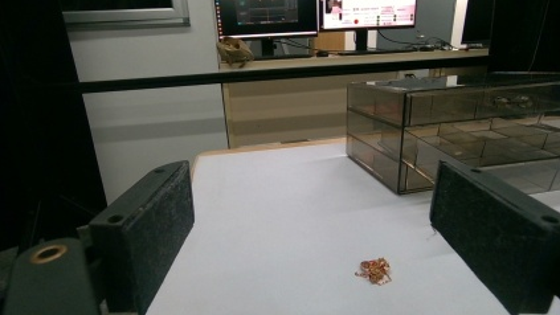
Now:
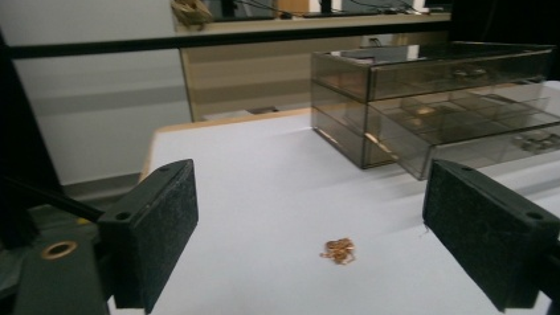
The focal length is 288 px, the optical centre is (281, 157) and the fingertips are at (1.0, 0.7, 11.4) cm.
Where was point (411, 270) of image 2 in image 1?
[452, 295]
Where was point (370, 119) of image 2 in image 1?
[406, 144]
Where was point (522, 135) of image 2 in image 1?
out of view
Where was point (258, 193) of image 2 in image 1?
[292, 214]
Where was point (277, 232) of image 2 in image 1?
[311, 250]
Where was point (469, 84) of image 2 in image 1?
[512, 111]
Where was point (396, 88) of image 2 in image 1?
[434, 115]
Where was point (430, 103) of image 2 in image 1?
[471, 132]
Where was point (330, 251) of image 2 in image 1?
[365, 270]
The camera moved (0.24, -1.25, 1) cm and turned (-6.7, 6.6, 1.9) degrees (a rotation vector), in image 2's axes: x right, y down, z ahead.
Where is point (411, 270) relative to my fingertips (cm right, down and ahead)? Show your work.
Same point in image 1: (452, 295)
Lens distortion: small
Corrected for the turn = (452, 295) rotated by (6.7, -6.6, -1.9) degrees = (407, 245)
Shift in y = 245 − 270 = -25 px
Pixels from centre = 245 − 157 = 88 px
Depth = (focal length × move down − pixels from centre × move ahead) / shift = (288 × (-1.25) − 88 × 1) / (-25) = (-360 − 88) / (-25) = -448 / (-25) = 17.9 cm
Right of the camera = (x − centre x) × depth / focal length = (411 − 281) × 17.9 / 288 = 8.1 cm
Down from the camera = (y − centre y) × depth / focal length = (270 − 157) × 17.9 / 288 = 7.0 cm
From the fingertips = (right, down, depth) − fingertips = (8.1, 7.0, 17.9) − (1.0, 0.7, 11.4) = (7.1, 6.3, 6.5) cm
Between the fingers? no
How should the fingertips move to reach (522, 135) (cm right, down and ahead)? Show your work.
Same point in image 1: out of view, so can't triangulate
Estimated depth ≈ 22.6 cm
Right of the camera ≈ 19.1 cm
Down from the camera ≈ -1.8 cm
From the fingertips = (right, down, depth) − fingertips = (19.1, -1.8, 22.6) − (1.0, 0.7, 11.4) = (18.1, -2.5, 11.2) cm
Between the fingers? no
